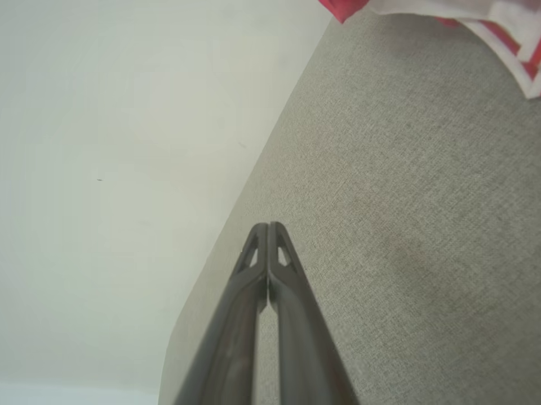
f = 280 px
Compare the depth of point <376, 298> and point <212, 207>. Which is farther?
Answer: Point <212, 207>
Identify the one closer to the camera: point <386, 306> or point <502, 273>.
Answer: Point <502, 273>
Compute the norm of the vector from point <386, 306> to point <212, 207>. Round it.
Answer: 0.53 m
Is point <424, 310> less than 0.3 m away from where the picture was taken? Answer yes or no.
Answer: Yes
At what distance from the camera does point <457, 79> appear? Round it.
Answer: 0.16 m
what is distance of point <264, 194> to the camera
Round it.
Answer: 0.38 m
